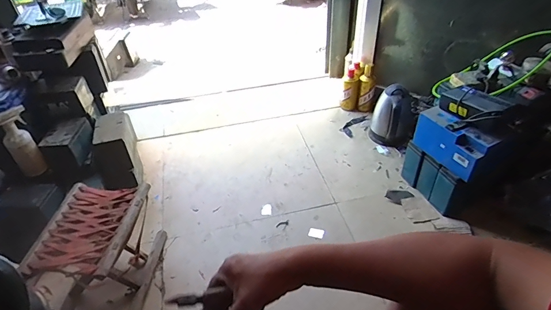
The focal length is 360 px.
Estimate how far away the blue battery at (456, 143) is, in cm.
108.6
